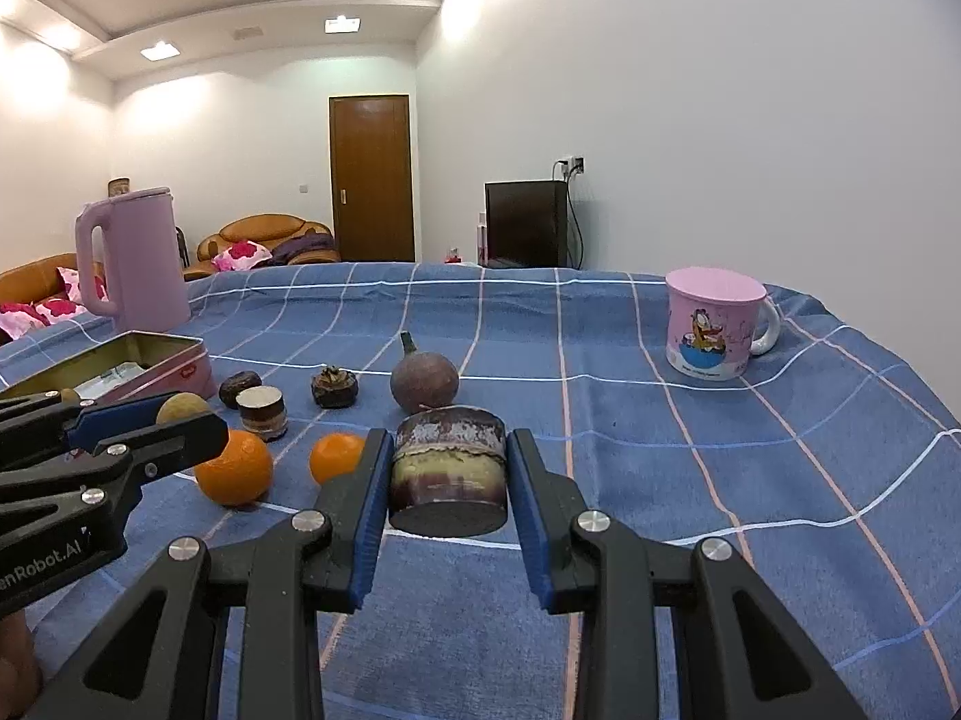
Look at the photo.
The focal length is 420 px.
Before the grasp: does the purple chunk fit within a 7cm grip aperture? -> Yes.
